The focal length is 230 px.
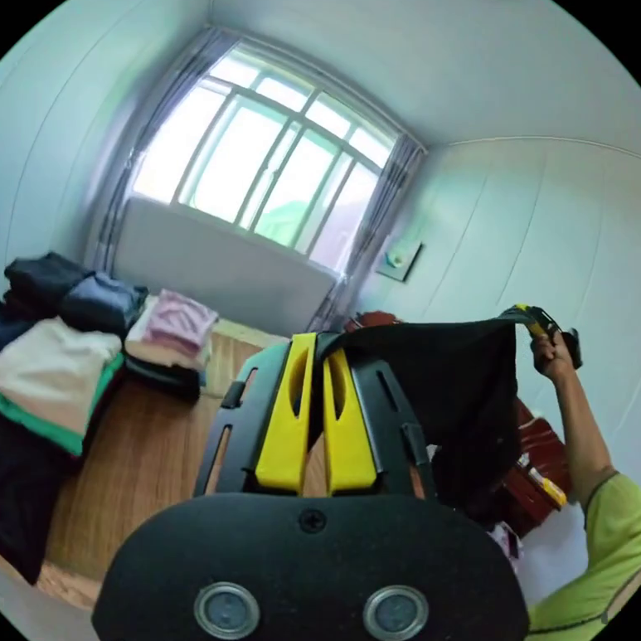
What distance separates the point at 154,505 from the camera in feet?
1.555

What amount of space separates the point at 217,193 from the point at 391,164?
2.518 metres

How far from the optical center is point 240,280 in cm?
293.4

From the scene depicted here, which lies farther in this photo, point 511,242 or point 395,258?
point 395,258

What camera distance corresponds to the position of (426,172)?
9.802 feet

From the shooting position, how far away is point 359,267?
345.0 centimetres

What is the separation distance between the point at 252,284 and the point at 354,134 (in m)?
2.672

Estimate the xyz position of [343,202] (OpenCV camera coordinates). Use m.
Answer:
(0.341, -1.719, 3.187)

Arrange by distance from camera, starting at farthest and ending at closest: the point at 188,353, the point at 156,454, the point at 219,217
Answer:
1. the point at 219,217
2. the point at 188,353
3. the point at 156,454

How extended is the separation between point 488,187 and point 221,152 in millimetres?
3204

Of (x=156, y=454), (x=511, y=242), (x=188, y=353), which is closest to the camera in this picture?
(x=156, y=454)

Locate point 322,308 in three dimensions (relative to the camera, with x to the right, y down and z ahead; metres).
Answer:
(0.024, -0.188, 3.502)

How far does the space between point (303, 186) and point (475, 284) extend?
2.452 m

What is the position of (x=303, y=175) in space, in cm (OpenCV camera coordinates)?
(-21.5, -198.7, 287.1)

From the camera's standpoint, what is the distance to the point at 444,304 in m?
2.281

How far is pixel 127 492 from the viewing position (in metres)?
0.452

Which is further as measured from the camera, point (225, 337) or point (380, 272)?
point (380, 272)

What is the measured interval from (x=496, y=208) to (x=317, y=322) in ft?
9.067

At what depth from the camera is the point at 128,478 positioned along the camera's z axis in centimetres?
49.5

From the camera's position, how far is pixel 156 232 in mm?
2367

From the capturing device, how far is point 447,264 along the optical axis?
236.7cm

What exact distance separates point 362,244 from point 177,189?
2.633 meters

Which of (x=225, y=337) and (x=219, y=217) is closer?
(x=225, y=337)
